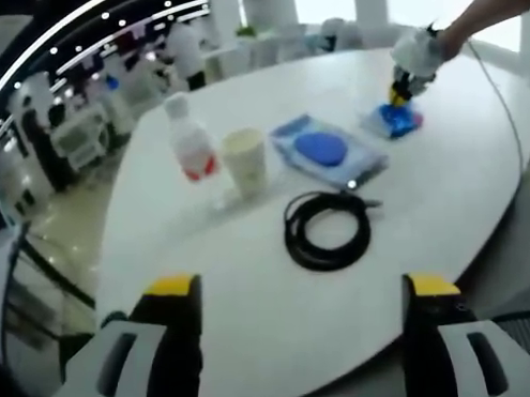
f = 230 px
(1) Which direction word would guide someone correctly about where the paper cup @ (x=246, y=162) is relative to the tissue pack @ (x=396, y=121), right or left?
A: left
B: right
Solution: A
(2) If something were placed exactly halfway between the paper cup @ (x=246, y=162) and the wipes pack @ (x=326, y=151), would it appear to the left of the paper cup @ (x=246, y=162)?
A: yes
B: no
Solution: B
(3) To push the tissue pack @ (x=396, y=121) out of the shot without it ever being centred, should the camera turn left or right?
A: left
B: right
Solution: A
